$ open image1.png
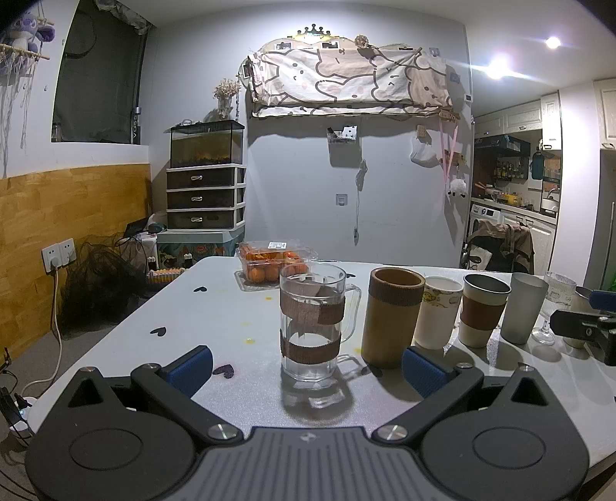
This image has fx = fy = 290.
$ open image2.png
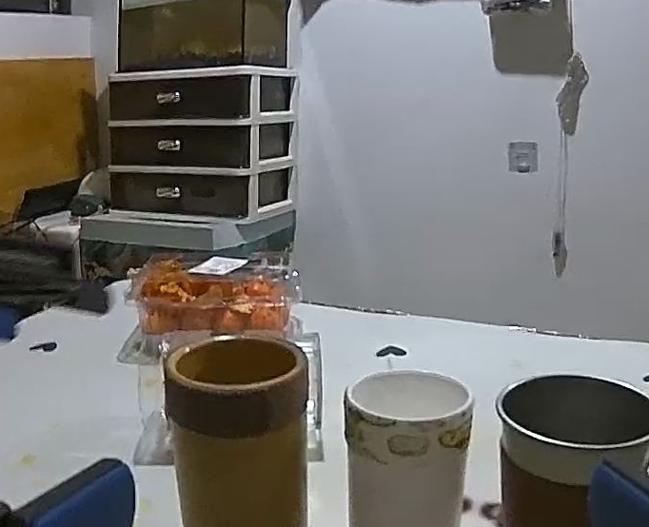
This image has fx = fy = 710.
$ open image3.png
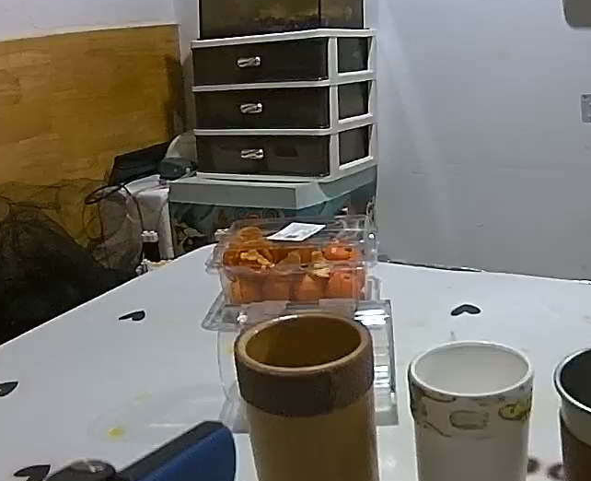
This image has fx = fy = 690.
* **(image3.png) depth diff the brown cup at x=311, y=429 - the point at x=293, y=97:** -967mm
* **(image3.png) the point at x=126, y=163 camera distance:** 1573mm
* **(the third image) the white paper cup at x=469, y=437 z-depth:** 321mm
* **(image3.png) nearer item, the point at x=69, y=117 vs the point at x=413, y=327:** the point at x=413, y=327
